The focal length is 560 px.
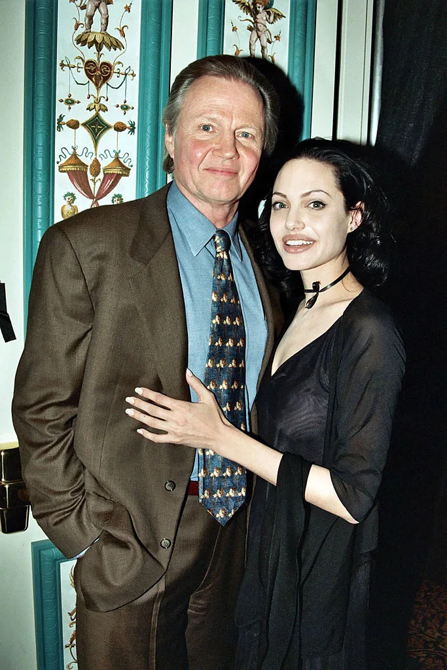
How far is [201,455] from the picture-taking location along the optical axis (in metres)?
1.28

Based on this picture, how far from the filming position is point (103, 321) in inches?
47.2

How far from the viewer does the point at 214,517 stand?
1315mm

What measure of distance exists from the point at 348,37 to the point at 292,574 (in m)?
1.58

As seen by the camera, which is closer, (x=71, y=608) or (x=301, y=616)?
(x=301, y=616)

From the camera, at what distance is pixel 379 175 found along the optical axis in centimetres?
146

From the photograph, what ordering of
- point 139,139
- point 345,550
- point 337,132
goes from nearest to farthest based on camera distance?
point 345,550 < point 139,139 < point 337,132

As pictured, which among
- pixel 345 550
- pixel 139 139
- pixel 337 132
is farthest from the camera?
pixel 337 132

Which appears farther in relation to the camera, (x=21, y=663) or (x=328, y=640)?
(x=21, y=663)

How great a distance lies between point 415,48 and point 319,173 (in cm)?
46

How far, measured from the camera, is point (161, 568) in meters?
1.24

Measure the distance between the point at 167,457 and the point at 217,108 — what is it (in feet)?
2.62

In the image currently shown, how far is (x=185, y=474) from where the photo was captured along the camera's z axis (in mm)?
1265

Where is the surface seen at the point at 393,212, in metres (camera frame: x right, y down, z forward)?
(0.43, -0.31, 1.43)

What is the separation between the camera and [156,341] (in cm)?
121

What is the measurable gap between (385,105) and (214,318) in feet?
2.87

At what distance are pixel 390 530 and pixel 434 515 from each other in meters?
0.14

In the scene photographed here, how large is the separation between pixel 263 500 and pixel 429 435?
437 mm

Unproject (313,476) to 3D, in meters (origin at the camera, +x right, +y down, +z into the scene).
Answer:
(0.19, 0.31, 1.21)

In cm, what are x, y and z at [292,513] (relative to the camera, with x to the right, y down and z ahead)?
(15, 40, 124)

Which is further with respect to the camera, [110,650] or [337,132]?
[337,132]

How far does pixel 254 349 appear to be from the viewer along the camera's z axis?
1.42m

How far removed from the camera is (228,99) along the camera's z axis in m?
1.27
